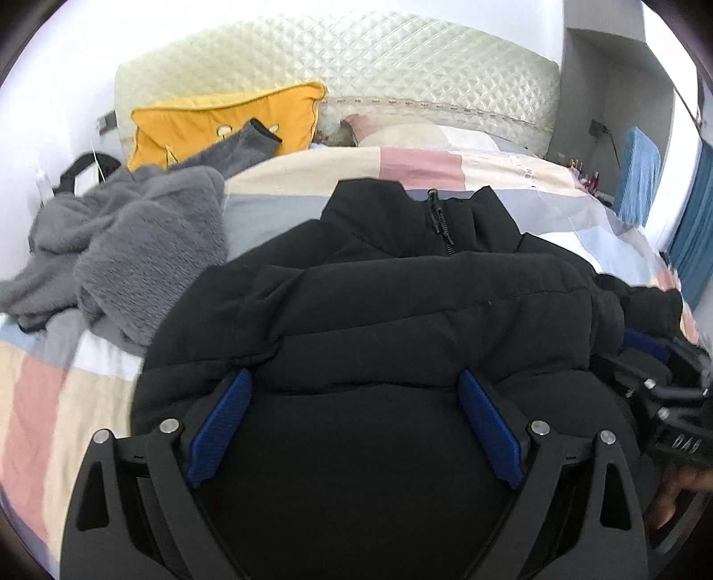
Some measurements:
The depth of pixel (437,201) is 0.265 m.
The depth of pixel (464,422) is 0.098 m.
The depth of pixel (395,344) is 0.116 m.
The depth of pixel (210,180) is 0.340 m.
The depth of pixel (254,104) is 0.582 m.
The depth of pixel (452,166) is 0.484 m.
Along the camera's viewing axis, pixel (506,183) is 0.478 m out.
